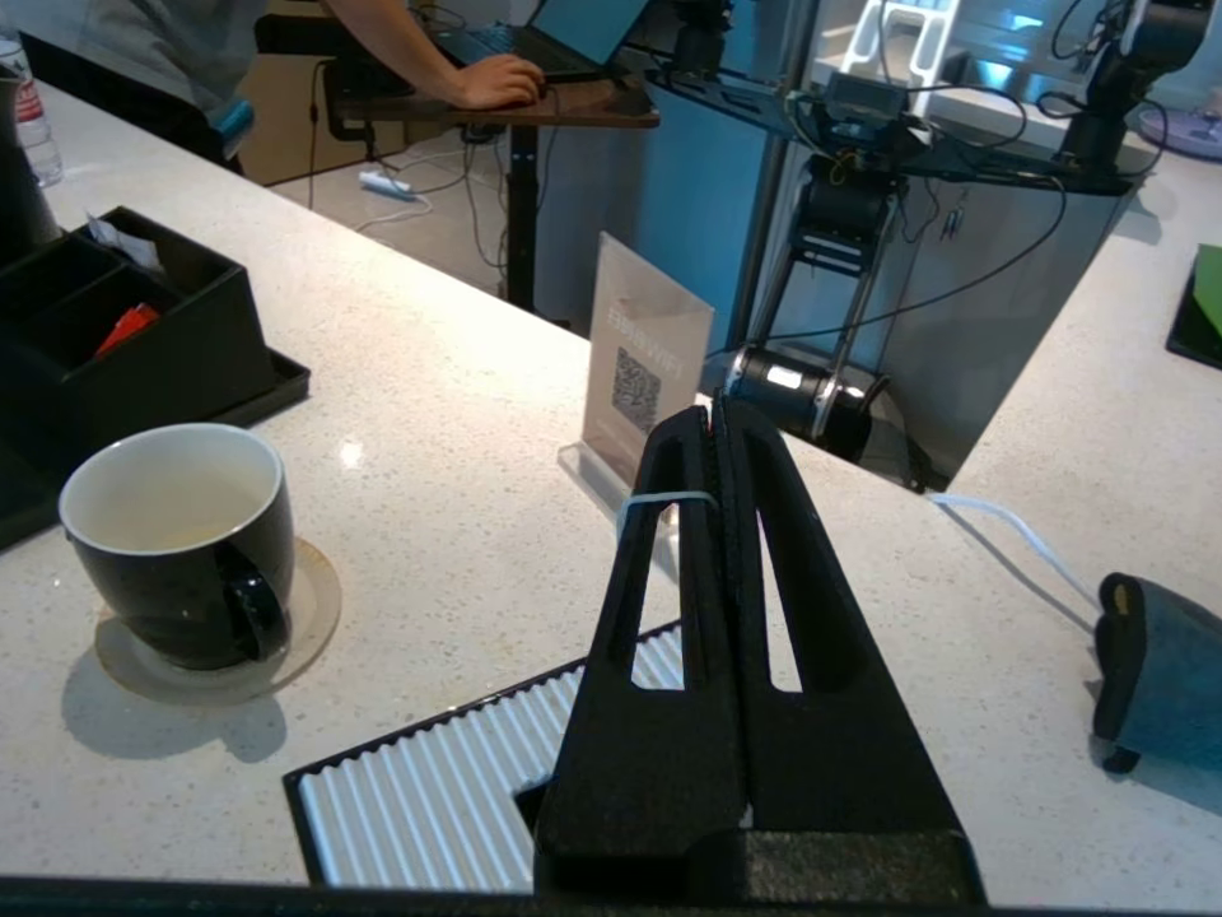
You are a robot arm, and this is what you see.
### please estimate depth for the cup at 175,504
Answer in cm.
39.9

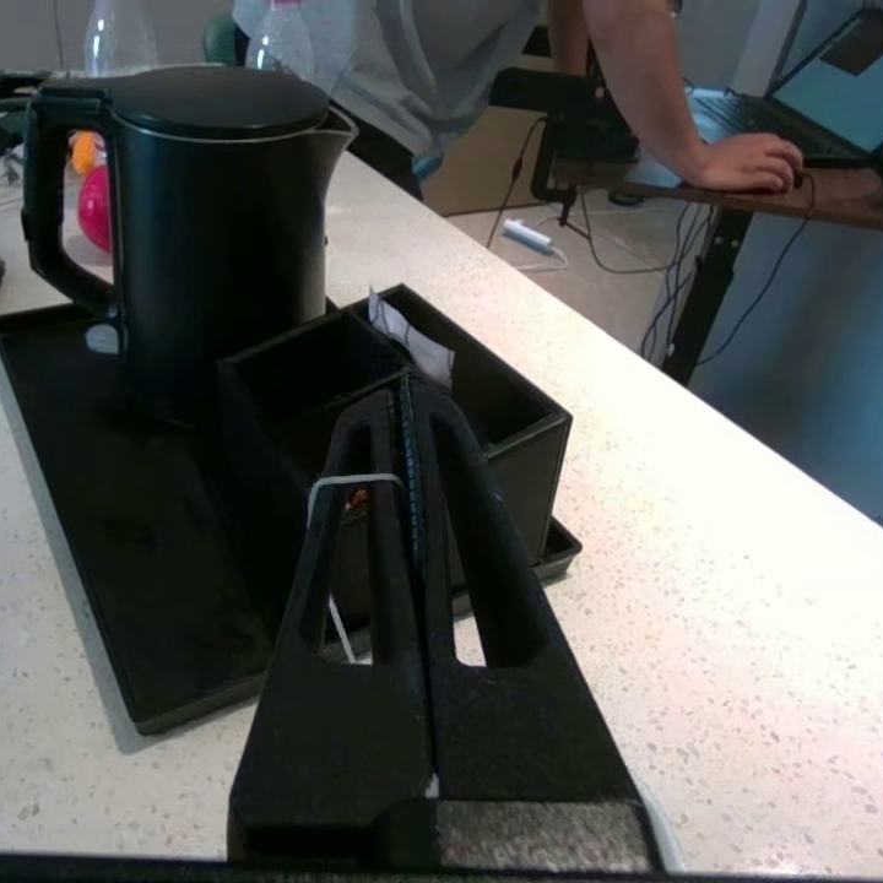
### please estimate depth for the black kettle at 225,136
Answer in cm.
39.7

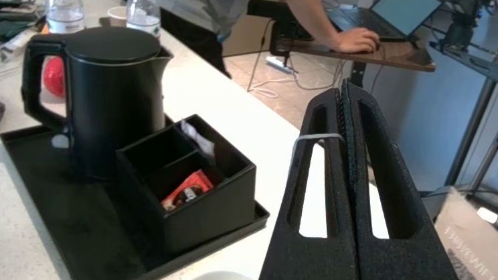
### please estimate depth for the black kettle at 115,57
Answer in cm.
54.8

